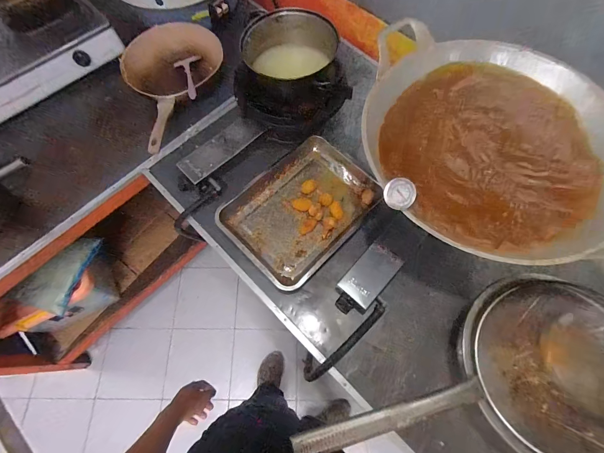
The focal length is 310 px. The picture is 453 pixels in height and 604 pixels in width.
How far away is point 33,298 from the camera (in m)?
1.009

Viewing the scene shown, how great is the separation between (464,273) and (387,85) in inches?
18.02

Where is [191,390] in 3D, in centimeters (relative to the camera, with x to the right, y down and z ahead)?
(-23.9, 35.8, 67.0)

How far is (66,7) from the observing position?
945 millimetres

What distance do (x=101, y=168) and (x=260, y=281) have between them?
32.80 inches

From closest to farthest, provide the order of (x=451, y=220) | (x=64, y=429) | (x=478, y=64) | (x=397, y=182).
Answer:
1. (x=397, y=182)
2. (x=451, y=220)
3. (x=478, y=64)
4. (x=64, y=429)

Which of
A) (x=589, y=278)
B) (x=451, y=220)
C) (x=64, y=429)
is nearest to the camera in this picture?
(x=451, y=220)

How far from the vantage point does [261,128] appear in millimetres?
808

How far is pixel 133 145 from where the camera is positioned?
1.251 metres

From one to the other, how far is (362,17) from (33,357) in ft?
5.736

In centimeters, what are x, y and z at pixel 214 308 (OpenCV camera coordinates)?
(-42.5, 39.7, 149.8)

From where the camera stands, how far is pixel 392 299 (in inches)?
28.79

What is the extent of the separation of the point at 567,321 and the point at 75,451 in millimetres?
1833

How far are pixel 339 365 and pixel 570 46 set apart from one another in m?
0.980

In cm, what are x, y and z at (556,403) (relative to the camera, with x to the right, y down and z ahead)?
(49.0, 34.0, 59.3)

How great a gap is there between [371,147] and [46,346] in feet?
4.566

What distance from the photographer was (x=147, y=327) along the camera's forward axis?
4.725 feet

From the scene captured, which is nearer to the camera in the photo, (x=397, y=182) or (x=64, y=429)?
(x=397, y=182)

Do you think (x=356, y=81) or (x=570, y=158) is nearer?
(x=570, y=158)

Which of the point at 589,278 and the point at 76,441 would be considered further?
the point at 76,441

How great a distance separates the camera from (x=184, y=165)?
2.543 ft

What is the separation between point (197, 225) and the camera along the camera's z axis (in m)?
0.805

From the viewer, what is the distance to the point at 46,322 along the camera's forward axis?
3.647 feet
